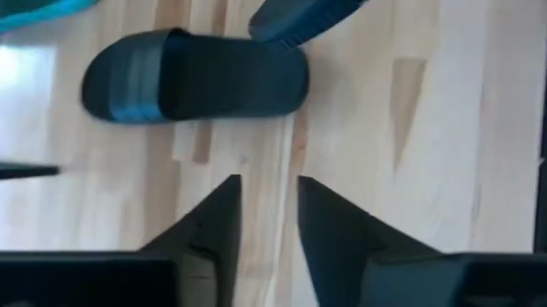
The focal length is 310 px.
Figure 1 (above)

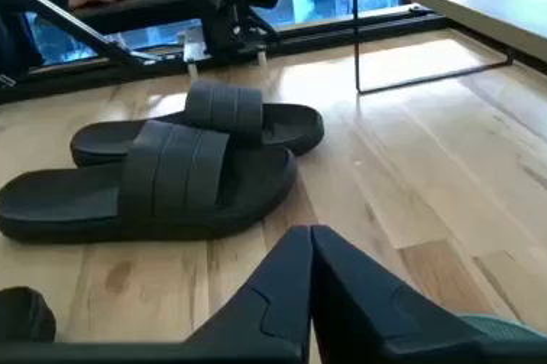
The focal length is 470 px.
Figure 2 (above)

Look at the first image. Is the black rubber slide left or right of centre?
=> left
